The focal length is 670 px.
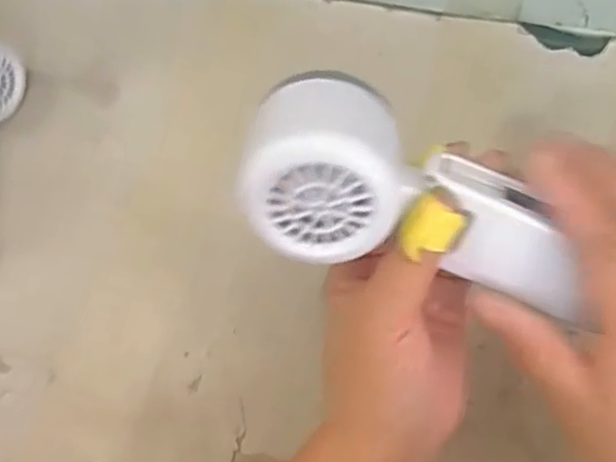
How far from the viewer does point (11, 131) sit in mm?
502

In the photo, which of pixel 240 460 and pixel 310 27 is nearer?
pixel 240 460

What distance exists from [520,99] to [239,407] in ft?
0.853

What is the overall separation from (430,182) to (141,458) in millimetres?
246

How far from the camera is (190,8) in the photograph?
19.84 inches

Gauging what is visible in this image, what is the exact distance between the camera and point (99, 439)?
400 mm

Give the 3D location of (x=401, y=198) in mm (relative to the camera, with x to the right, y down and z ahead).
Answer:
(36, -12, 246)

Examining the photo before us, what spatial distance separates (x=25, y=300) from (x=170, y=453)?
0.451ft

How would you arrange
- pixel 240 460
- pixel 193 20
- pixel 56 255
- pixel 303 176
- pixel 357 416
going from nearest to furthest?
pixel 303 176 < pixel 357 416 < pixel 240 460 < pixel 56 255 < pixel 193 20

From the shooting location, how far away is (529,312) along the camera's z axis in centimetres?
25.1

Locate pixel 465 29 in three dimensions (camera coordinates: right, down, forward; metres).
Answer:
(0.113, -0.143, 0.457)

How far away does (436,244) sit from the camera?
0.796 ft

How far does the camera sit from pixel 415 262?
246 millimetres

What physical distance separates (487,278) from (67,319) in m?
0.281

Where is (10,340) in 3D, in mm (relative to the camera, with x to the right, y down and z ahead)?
(-174, 65, 434)

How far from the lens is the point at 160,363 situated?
408 millimetres

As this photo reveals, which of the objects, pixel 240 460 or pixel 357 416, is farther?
pixel 240 460

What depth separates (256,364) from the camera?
1.290ft

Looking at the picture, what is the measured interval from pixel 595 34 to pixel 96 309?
1.231 feet

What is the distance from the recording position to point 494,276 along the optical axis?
0.837 ft

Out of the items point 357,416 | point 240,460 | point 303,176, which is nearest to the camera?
point 303,176

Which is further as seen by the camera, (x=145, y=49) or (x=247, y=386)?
(x=145, y=49)

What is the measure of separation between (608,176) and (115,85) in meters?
0.363
